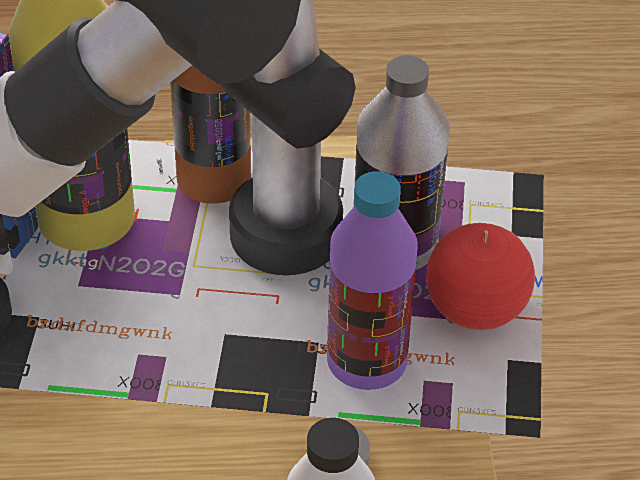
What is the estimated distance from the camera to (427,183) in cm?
117.4

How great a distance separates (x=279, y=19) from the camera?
2.680 ft

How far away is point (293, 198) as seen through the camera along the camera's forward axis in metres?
1.194

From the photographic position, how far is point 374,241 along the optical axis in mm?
1061

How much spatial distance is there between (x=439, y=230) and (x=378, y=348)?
0.151m

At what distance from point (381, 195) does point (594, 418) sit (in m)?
1.243

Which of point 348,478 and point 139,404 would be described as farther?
point 139,404

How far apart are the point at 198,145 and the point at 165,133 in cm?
136.4

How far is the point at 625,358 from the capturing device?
90.06 inches

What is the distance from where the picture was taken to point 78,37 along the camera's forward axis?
84.6 centimetres

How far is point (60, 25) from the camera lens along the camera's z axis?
1100 mm

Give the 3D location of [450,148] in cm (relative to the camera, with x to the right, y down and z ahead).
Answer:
(20.7, -14.5, 257.9)

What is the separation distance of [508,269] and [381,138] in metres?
0.129

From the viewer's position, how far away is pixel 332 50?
107.86 inches

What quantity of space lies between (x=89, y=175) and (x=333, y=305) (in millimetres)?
214

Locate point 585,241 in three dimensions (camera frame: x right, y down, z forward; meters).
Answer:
(0.399, 0.002, 2.443)

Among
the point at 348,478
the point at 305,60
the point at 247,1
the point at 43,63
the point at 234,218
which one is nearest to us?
the point at 247,1

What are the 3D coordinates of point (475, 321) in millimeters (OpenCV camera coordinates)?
(111, 58, 1163)

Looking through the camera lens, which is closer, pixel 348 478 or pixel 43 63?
pixel 43 63

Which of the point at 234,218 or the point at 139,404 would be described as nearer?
the point at 139,404

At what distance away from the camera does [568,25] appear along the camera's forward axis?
2.797 meters

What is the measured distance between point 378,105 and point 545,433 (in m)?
1.134

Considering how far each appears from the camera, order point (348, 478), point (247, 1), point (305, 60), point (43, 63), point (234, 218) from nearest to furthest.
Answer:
point (247, 1) < point (43, 63) < point (348, 478) < point (305, 60) < point (234, 218)
